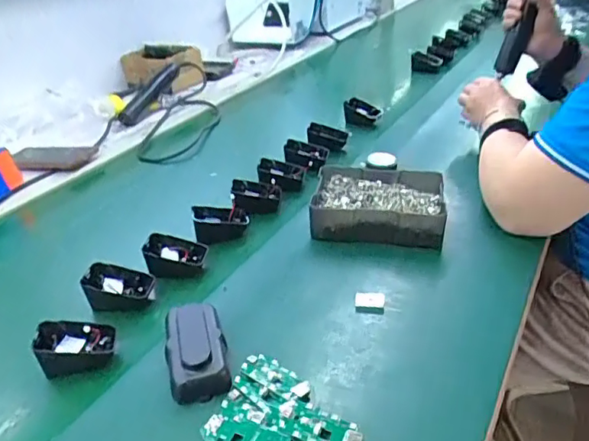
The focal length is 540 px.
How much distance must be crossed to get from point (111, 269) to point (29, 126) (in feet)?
1.97

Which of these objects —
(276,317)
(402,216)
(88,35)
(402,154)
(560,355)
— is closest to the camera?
(276,317)

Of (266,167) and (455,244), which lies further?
(266,167)

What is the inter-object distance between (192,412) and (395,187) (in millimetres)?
398

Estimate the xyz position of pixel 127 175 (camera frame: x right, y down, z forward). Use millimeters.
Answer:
(-298, -81, 972)

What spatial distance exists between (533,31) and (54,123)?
91.5 centimetres

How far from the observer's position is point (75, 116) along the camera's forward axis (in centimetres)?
116.8

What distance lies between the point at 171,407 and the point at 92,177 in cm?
62.0

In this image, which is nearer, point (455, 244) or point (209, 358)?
point (209, 358)

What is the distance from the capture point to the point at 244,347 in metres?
0.49

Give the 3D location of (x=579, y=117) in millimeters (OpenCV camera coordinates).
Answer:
(309, -112, 582)

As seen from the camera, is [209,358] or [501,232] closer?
[209,358]

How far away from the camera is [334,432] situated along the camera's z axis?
0.41 metres

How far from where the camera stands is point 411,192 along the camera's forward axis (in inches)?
27.48

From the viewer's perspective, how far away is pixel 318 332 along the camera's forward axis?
523mm

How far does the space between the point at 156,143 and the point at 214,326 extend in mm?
618

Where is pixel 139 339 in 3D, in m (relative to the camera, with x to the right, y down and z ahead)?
(-0.156, 0.119, 0.545)

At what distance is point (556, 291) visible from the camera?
750 mm

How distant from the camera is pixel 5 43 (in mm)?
1043

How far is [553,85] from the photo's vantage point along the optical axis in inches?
34.83

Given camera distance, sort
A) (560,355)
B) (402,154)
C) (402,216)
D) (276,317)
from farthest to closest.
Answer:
(402,154) → (560,355) → (402,216) → (276,317)

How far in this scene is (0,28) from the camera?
40.69 inches

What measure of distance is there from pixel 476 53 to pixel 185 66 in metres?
0.69
